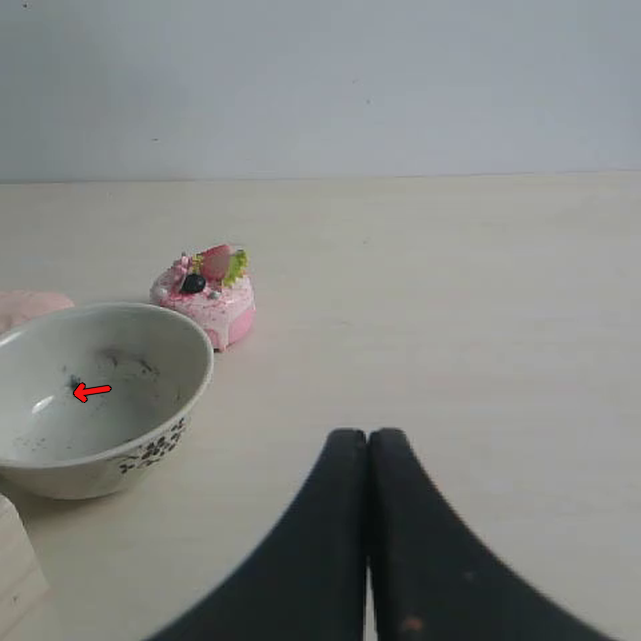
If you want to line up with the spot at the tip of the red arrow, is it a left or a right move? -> Left.
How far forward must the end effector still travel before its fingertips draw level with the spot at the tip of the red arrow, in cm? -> 23.2 cm.
